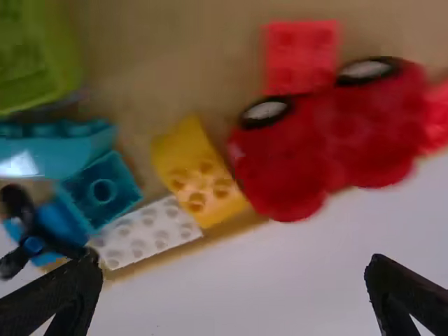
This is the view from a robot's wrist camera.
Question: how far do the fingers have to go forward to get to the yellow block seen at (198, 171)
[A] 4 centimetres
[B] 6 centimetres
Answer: B

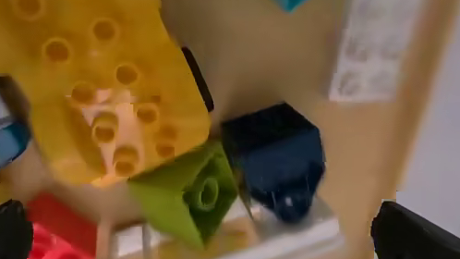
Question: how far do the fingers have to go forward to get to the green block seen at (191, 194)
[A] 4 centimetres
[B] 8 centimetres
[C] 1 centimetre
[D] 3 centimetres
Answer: A

